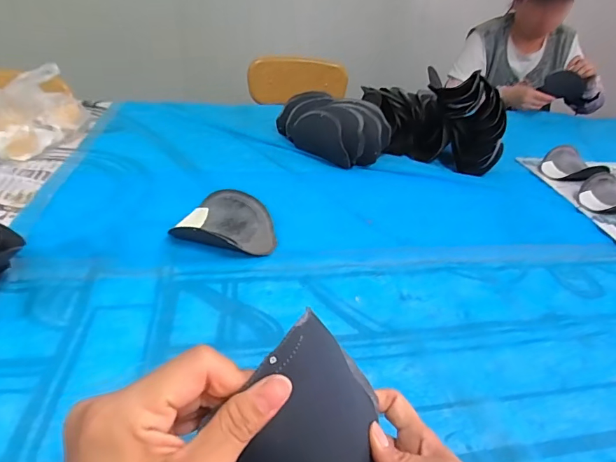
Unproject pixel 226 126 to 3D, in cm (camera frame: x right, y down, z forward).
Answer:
(-19.5, -25.2, 106.3)

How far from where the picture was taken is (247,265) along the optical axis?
0.587 metres

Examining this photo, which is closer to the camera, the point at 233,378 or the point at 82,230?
the point at 233,378

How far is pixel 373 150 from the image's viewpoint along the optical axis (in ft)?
2.757

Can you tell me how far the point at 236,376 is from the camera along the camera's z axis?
213mm

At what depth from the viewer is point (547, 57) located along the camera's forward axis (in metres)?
1.545

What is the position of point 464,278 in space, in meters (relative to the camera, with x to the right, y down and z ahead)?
(0.215, 0.065, 0.580)

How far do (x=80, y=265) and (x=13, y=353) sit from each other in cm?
14.7

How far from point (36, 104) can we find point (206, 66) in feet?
5.752

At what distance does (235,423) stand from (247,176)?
0.628 metres

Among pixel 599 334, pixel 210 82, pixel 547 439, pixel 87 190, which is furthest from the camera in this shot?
pixel 210 82

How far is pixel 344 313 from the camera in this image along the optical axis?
515 mm

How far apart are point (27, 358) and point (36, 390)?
4.5 centimetres

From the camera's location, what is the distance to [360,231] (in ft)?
2.169

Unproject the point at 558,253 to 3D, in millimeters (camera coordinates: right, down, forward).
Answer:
(395, 36, 656)

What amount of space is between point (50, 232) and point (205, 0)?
210.2cm

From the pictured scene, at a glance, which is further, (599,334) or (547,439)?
(599,334)

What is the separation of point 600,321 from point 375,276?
0.957 ft

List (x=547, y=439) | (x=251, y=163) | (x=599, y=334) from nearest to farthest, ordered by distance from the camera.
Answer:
1. (x=547, y=439)
2. (x=599, y=334)
3. (x=251, y=163)

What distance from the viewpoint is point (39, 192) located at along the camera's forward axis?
28.17 inches

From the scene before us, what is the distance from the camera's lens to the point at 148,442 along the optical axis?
0.618ft

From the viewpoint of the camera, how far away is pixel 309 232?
65.4cm

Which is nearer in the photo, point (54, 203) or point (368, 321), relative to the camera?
point (368, 321)
